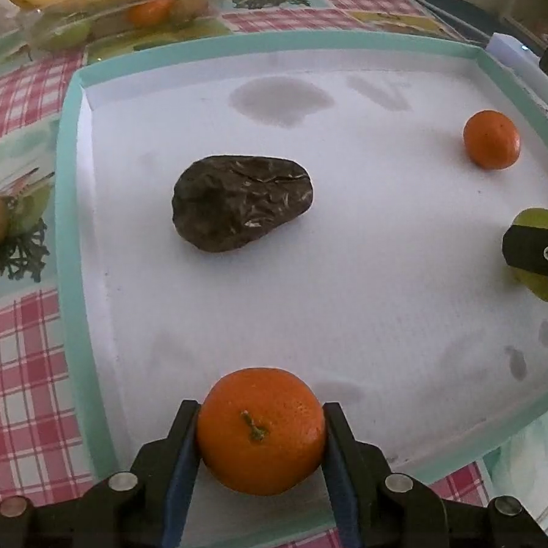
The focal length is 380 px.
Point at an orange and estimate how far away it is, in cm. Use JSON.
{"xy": [261, 421], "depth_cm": 9.6}
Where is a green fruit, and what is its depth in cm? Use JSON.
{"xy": [532, 217], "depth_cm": 13.6}
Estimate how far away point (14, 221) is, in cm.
16.0
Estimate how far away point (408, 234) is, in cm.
15.8
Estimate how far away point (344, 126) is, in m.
0.182
